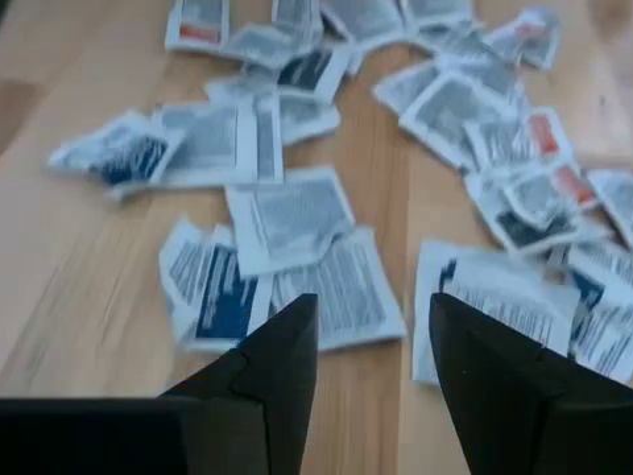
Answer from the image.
* **the white packet at (292, 215) alignment move from the tool axis:** left: 1.2 inches / up: 0.2 inches
* **the white packet at (292, 215) distance along gripper axis:** 2.9 inches
